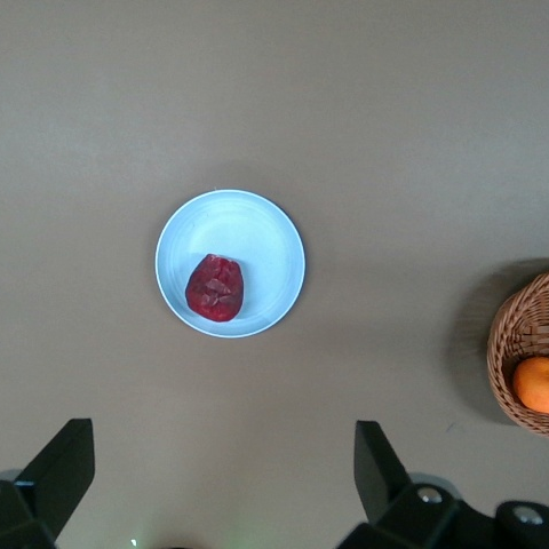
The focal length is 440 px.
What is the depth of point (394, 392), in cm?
64.8
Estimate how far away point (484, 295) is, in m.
0.62
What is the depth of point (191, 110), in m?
0.58
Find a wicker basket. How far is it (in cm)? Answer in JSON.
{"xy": [534, 323], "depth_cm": 60.8}
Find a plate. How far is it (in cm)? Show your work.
Position in the image: (239, 225)
Opposite edges: (156, 263), (304, 263)
Size in pixels = 304 - 156 = 148 px
Physical size ≈ 19.9 cm
Depth = focal length × physical size / size in pixels = 440 × 19.9 / 148 = 59.2 cm
